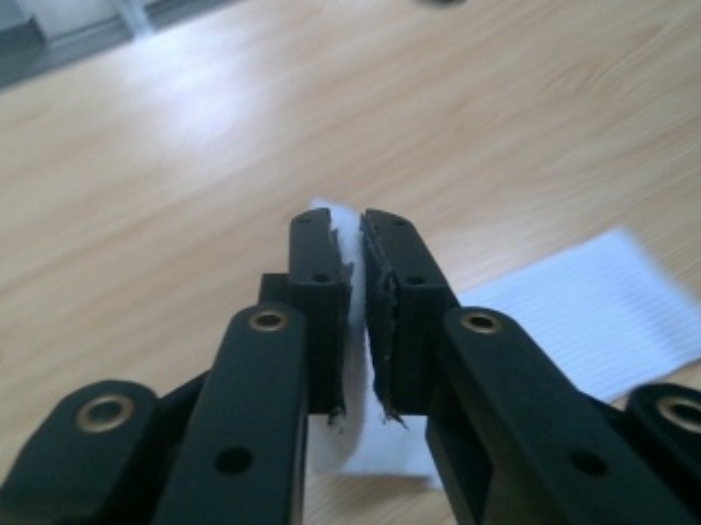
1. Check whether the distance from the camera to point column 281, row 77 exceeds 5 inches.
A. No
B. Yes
B.
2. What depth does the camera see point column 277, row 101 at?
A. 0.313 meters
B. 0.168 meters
A.
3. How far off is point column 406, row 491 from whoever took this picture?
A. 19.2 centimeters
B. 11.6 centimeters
A.
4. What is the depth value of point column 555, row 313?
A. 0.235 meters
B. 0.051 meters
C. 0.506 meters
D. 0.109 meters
A.
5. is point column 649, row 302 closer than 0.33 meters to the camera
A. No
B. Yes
B.
